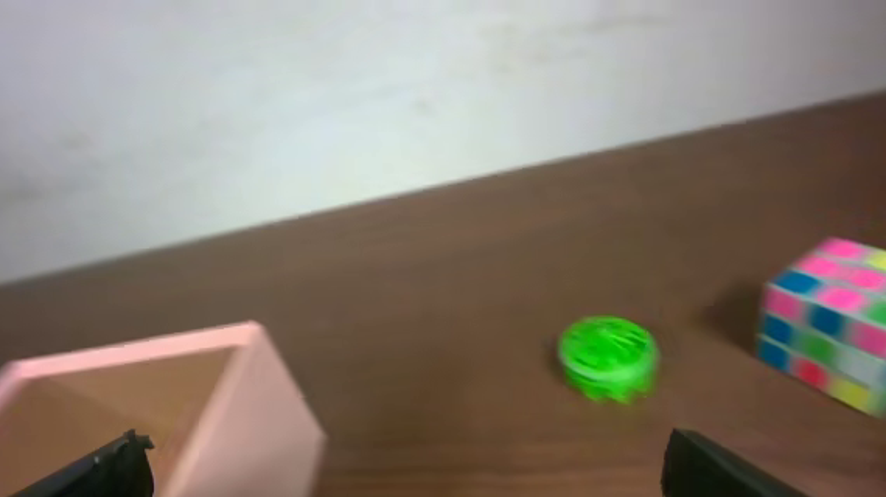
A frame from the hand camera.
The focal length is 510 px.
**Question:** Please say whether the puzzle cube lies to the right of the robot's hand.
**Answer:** Yes.

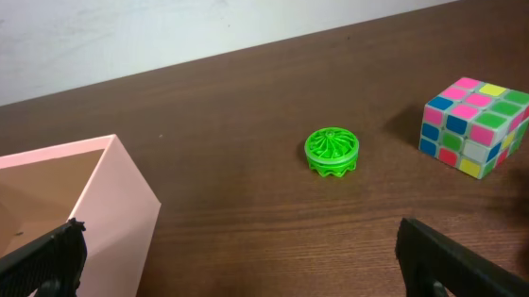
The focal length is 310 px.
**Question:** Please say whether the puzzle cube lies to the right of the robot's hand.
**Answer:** Yes.

